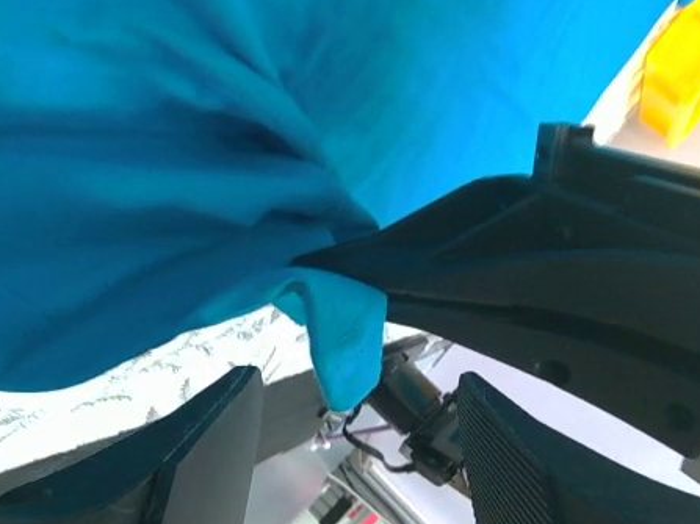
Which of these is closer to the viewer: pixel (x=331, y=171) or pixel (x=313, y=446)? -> pixel (x=331, y=171)
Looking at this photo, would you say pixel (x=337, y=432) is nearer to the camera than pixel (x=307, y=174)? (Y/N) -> N
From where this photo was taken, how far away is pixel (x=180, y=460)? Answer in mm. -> 86
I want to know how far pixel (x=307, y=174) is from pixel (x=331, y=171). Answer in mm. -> 13
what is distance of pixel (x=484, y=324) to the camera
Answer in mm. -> 170
